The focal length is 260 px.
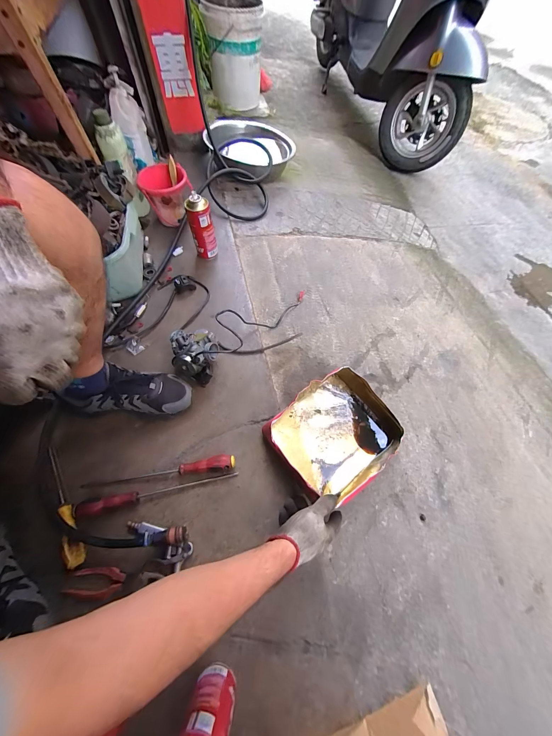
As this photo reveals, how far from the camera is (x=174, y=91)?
39.57 inches

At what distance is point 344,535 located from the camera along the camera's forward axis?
53.7 cm

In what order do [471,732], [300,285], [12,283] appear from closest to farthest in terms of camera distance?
[12,283] → [471,732] → [300,285]

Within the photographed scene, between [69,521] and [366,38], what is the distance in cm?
275.7

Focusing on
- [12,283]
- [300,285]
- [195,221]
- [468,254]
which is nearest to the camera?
[12,283]

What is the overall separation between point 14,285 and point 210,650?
1.983 feet

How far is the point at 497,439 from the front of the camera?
0.74m

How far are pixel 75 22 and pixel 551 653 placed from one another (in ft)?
7.37

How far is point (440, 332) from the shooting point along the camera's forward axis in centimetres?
89.7

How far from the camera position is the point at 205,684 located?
38.5 centimetres

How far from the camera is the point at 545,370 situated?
3.332 ft

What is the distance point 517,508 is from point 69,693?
0.86m

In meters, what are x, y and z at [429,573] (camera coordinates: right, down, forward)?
(0.311, 0.417, 0.536)

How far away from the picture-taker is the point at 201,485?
554 millimetres

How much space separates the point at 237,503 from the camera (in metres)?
0.54

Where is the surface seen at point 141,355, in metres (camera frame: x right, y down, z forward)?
(-0.356, -0.032, 0.697)

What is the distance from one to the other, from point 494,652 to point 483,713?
0.09 metres

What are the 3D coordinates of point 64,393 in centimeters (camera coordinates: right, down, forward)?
(-42.3, 5.1, 52.8)

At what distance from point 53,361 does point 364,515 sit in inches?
23.63

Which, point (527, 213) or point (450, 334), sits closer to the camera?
point (450, 334)

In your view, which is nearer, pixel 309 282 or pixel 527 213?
pixel 309 282

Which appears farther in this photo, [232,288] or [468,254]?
[468,254]

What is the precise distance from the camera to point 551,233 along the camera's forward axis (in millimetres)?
1420
